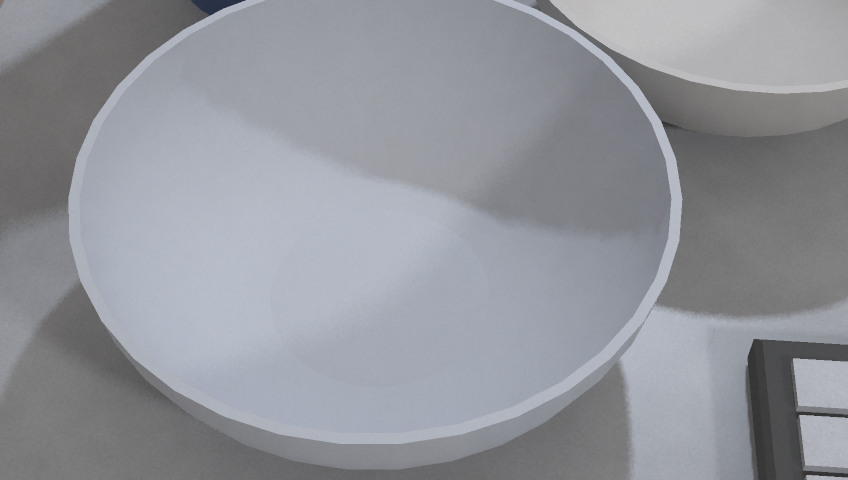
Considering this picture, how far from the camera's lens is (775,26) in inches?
19.80

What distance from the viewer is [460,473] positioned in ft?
1.286

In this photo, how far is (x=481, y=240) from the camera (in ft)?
1.439

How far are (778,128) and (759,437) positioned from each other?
10.1 cm

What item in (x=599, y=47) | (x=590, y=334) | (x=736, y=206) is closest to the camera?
(x=590, y=334)

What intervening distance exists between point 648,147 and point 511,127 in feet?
0.192

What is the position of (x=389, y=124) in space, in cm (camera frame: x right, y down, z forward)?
(-1.1, -3.8, 45.4)

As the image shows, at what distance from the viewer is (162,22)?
0.508 meters

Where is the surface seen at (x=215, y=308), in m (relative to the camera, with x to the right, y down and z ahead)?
(-0.063, 0.021, 0.417)

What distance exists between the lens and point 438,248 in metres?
0.438

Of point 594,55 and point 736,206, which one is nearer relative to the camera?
point 594,55

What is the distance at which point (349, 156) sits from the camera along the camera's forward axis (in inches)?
17.85

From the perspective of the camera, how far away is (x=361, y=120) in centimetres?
45.4

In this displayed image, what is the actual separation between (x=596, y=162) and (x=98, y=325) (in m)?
0.162

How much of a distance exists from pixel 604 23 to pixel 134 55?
17.1 cm

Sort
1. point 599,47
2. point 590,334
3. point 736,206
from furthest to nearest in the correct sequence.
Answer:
point 736,206 > point 599,47 > point 590,334

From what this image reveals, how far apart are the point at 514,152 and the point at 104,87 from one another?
0.151m

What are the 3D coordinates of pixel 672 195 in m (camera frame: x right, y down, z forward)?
(0.069, -0.012, 0.380)

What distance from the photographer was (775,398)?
0.392m

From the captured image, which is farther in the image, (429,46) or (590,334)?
(429,46)

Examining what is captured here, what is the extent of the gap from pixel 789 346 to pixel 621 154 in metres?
0.075

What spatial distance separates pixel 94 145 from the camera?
0.391 meters
